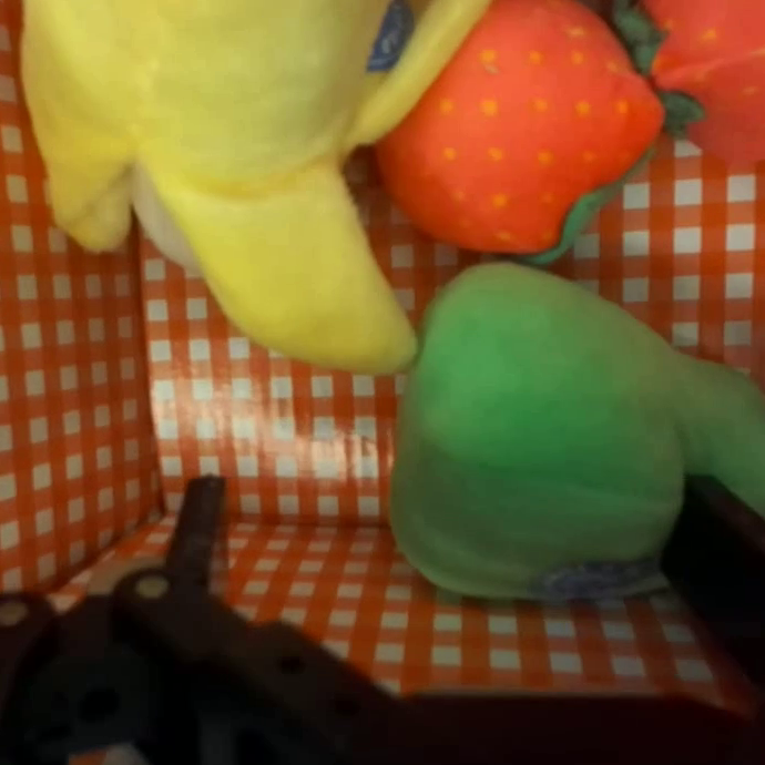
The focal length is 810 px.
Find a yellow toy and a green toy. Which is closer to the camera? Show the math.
Yellow toy: at (205, 101), depth ≈ 12.4 cm
Green toy: at (564, 419), depth ≈ 14.7 cm
Compare the depths: 12.4 < 14.7
Answer: yellow toy
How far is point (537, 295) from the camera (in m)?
0.155
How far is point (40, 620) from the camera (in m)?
0.107
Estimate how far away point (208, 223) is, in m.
0.140
